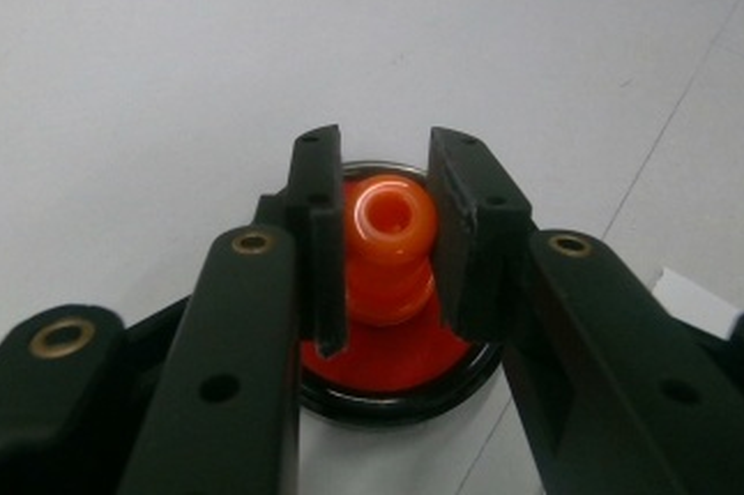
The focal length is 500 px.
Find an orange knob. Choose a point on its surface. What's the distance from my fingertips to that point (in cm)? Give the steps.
Where the fingertips would meet: pixel (372, 197), depth ≈ 10.8 cm
Orange knob: pixel (388, 219), depth ≈ 10.1 cm
Ahead = object depth − fingertip depth = 10.1 − 10.8 = -0.7 cm
Right of the fingertips ≈ 0.3 cm
Down from the fingertips ≈ 0.5 cm
Distance = √(ahead² + right² + down²) = √((-0.7)² + 0.3² + 0.5²) = 0.9 cm
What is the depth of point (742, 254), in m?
0.139
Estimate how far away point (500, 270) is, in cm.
8.1
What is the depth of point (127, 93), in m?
0.164
